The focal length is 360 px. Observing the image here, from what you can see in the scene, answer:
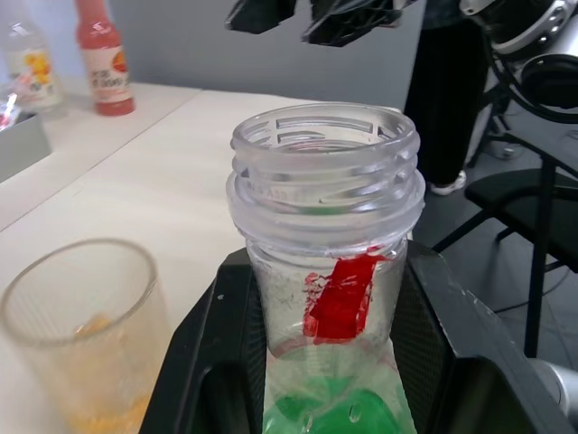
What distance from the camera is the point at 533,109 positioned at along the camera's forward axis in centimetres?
32.2

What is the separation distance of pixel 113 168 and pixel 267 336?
1.424 ft

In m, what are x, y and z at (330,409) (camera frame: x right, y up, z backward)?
(0.010, -0.047, -0.088)

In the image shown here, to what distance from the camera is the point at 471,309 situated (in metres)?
0.061

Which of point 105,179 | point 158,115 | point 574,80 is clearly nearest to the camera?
point 574,80

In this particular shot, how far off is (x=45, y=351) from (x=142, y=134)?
437 mm

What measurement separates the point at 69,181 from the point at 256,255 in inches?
17.05

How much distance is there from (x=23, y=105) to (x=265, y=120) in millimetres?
610

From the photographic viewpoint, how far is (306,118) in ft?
0.248

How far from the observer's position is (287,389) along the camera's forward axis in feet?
0.285

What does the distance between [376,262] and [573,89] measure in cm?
33.9

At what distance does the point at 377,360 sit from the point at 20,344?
145 millimetres

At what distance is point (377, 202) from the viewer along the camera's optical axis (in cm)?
6.1

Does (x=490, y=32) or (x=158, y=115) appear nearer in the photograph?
(x=490, y=32)

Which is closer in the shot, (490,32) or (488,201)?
(490,32)

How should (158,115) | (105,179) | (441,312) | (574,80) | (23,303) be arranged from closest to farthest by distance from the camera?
(441,312)
(23,303)
(574,80)
(105,179)
(158,115)

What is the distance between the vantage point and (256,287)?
7.3cm

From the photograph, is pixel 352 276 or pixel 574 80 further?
pixel 574 80

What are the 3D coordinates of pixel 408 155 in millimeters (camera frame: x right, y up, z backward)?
(22, 11, -63)

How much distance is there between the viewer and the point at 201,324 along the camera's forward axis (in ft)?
0.204

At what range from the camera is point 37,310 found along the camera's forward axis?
0.176 metres

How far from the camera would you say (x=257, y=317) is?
2.78 inches

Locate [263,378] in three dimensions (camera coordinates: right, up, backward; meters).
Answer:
(-0.005, -0.031, -0.070)
